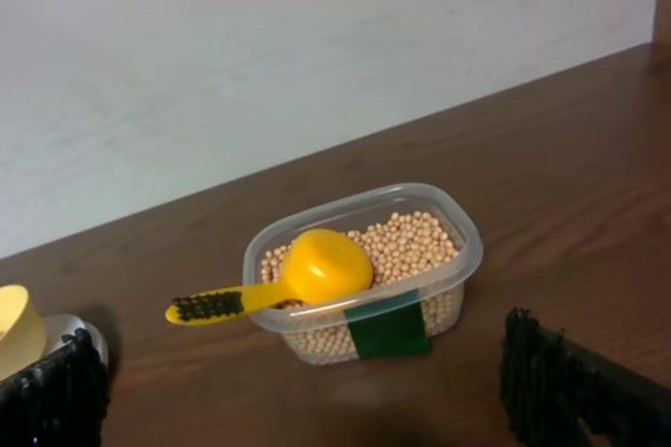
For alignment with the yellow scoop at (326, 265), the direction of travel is right.
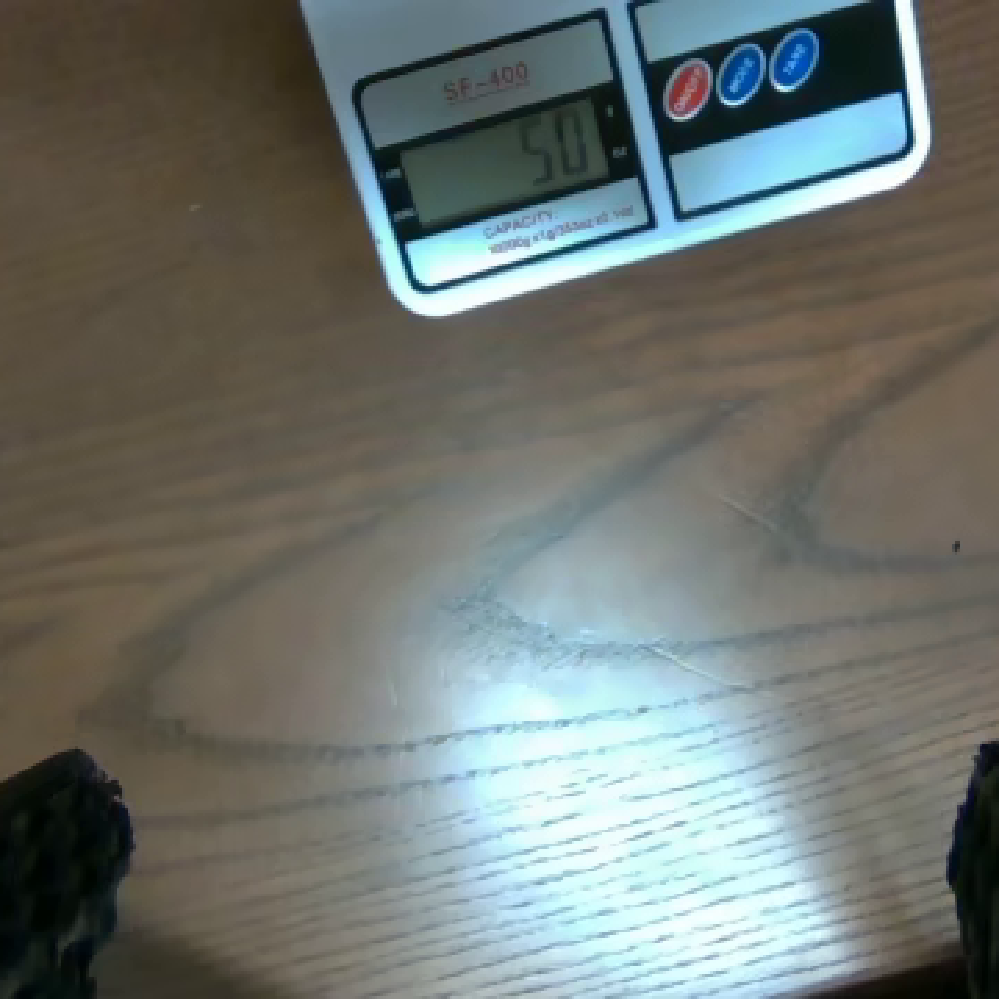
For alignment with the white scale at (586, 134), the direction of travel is right.
